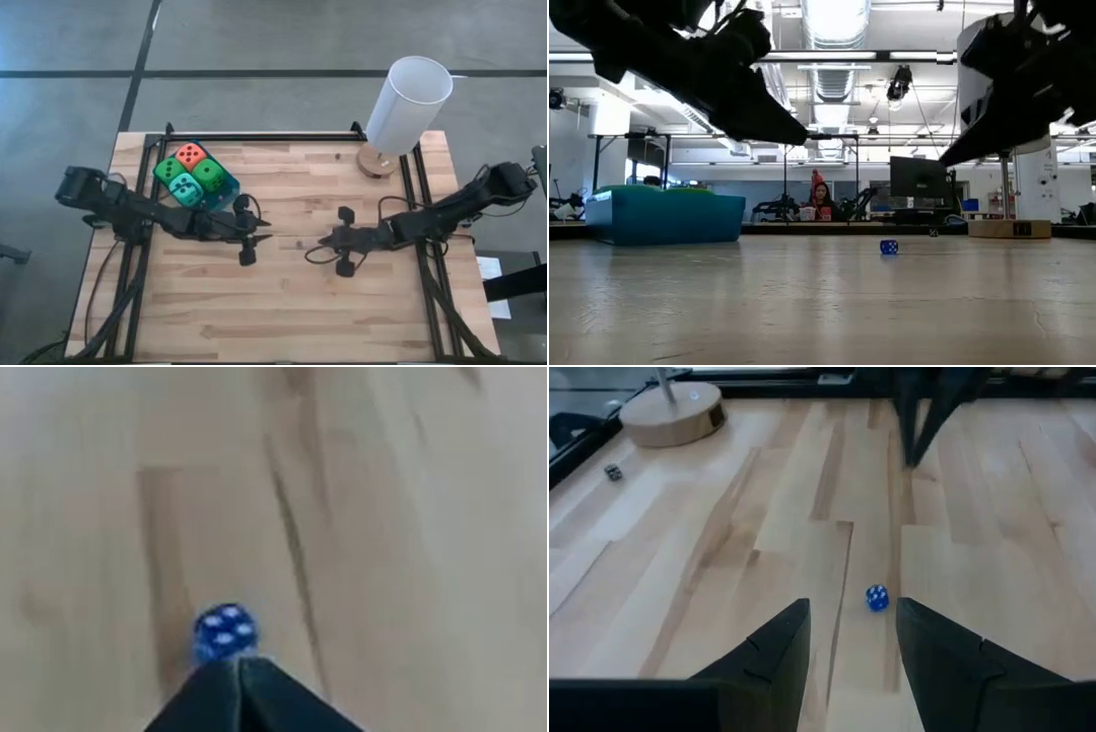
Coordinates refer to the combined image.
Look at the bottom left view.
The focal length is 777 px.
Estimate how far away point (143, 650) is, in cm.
21.1
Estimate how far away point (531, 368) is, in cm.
29.0
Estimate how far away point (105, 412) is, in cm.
25.8
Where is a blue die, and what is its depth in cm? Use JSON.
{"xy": [226, 634], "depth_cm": 21.2}
